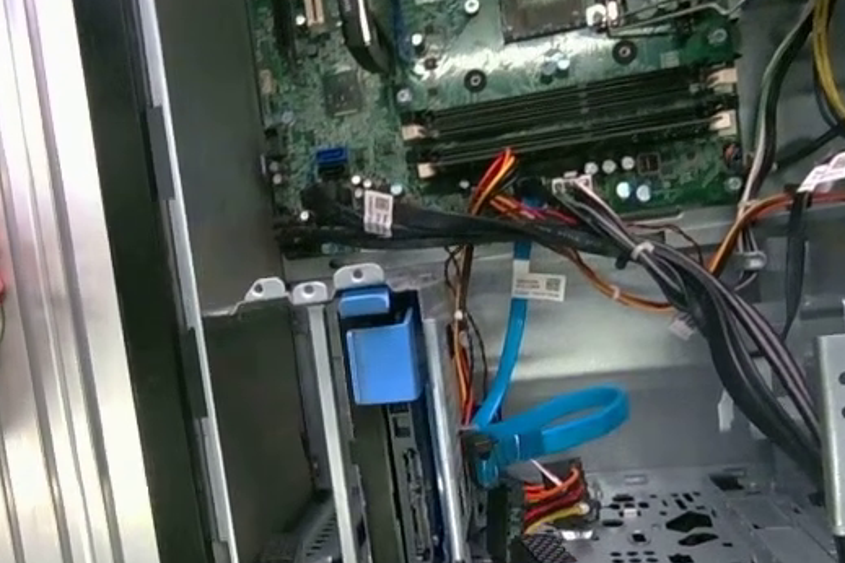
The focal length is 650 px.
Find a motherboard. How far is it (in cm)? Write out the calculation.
Pixel: (430, 43)
Opposite edges: (258, 66), (735, 66)
Span in pixels = 735 - 258 = 477 px
Actual span ≈ 24.4 cm
Distance from the camera = focal length · actual span / span in pixels = 650 · 24.4 / 477 = 33.2 cm
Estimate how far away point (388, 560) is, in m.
0.23
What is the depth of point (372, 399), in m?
0.22
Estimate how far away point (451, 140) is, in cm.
34.1
